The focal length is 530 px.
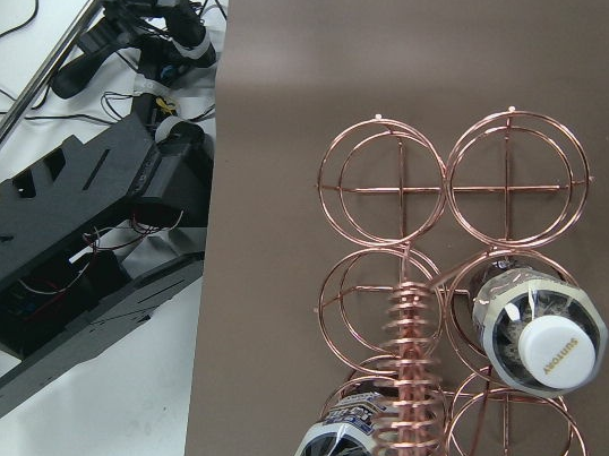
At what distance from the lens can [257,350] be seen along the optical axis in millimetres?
504

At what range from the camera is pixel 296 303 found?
1.613 ft

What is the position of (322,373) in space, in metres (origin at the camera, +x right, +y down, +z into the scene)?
(0.016, 0.134, 0.485)

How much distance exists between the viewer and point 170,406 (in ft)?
2.114

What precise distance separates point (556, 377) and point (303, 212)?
276mm

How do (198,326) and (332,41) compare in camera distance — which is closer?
(332,41)

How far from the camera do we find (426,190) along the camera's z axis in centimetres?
45.2

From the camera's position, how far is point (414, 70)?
1.495 ft

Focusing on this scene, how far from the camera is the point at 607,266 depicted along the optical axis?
1.350 ft

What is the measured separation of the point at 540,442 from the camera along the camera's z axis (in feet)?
1.406

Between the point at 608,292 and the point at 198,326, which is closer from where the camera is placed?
the point at 608,292

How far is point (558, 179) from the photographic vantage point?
422mm

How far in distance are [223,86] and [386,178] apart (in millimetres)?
183

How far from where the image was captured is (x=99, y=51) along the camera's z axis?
585 millimetres

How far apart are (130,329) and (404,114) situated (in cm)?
41.3

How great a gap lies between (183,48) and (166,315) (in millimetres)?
311

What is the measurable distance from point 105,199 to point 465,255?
0.330 m

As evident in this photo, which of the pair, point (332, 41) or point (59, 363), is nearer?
point (332, 41)

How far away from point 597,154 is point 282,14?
0.994ft

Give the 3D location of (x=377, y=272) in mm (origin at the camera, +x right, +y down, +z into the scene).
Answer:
(65, 39, 468)

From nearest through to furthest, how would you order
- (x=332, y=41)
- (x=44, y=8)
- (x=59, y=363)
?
1. (x=332, y=41)
2. (x=59, y=363)
3. (x=44, y=8)

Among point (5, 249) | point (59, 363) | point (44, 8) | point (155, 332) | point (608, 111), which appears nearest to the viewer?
point (608, 111)

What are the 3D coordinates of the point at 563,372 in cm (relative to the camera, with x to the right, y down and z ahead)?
(12.9, 7.2, 25.9)
